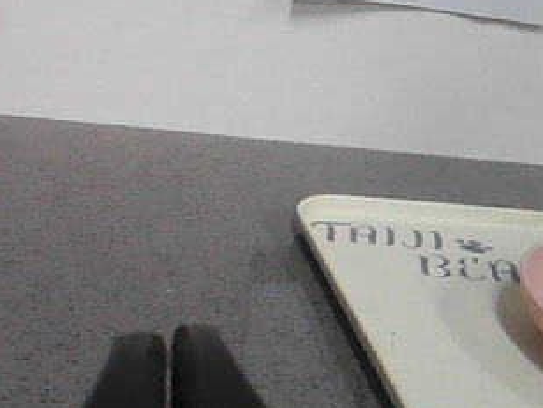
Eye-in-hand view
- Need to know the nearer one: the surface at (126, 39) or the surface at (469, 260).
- The surface at (469, 260).
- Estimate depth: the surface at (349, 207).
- 562 millimetres.
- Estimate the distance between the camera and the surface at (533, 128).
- 748 millimetres.
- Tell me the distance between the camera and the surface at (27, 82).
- 660 millimetres.
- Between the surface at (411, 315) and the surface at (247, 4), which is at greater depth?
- The surface at (247, 4).
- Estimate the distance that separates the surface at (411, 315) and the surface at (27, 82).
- 368 millimetres.
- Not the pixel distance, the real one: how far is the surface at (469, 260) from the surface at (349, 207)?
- 80 millimetres.
